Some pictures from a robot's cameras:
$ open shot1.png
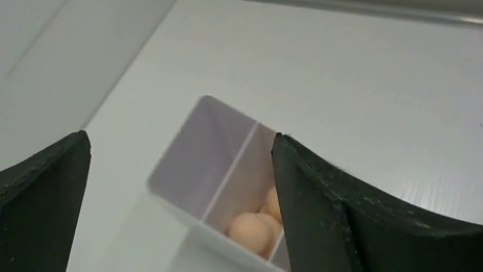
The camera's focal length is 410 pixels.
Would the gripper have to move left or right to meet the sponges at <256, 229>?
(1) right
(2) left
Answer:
1
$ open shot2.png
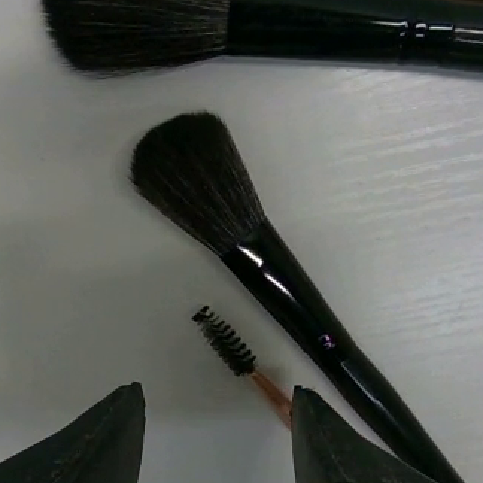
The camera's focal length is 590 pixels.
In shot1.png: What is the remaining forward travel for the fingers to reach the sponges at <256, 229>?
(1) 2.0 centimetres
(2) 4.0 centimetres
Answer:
2
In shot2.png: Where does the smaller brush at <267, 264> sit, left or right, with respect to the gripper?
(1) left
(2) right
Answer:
2
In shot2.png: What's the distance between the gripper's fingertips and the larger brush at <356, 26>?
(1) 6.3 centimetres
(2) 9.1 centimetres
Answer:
2
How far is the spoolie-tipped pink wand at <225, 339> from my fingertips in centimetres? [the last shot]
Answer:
1.7 centimetres.
